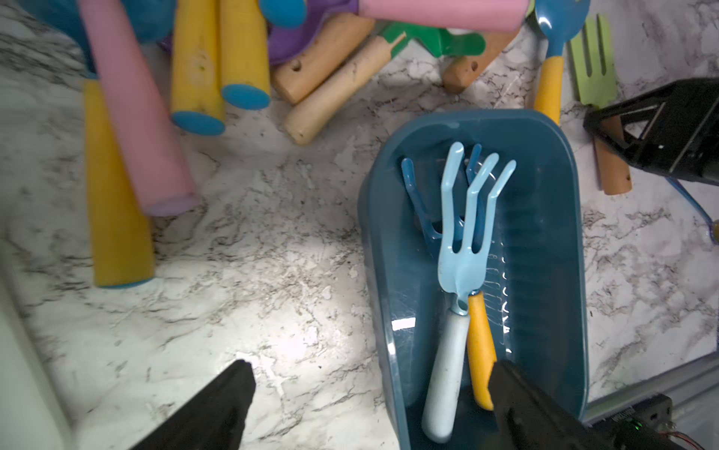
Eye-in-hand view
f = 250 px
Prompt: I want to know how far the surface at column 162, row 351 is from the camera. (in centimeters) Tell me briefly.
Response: About 15.9 cm.

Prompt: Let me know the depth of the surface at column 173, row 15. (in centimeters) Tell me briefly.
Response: Estimated at 14.5 cm.

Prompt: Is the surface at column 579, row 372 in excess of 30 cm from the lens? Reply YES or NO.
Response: NO

